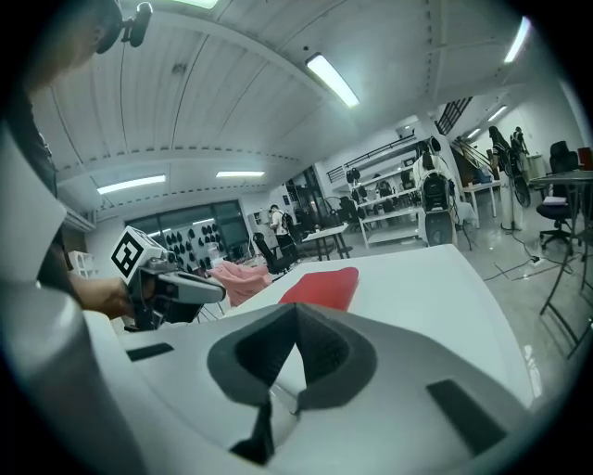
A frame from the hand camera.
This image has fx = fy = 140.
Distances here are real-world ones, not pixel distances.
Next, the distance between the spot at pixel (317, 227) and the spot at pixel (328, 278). 2.33 meters
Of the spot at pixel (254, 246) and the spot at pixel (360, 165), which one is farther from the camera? The spot at pixel (254, 246)
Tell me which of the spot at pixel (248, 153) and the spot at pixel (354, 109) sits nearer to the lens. The spot at pixel (354, 109)
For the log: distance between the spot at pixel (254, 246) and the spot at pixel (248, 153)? 3.05 meters
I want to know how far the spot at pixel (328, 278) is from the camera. 0.46 meters
